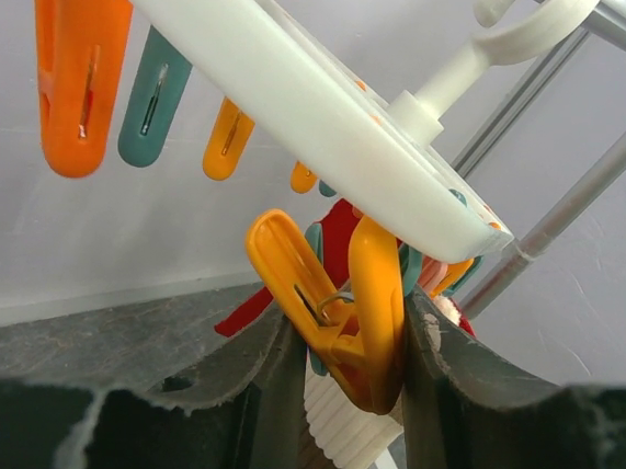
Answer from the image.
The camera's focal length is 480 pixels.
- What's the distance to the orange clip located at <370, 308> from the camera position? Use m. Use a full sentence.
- Along the camera's viewing axis, the orange clip located at <370, 308> is 0.102 m out.
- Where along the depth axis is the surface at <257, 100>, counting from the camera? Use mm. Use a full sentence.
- The surface at <257, 100> sits 73 mm from the camera.
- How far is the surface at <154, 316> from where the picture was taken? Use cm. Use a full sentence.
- Seen from the camera, the surface at <154, 316> lies at a depth of 62.4 cm.
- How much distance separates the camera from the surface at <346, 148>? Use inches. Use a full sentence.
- The camera is separated from the surface at <346, 148> by 3.0 in.
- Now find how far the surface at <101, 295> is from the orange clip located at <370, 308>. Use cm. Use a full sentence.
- The real-world distance between the orange clip located at <370, 308> and the surface at <101, 295> is approximately 58.3 cm.
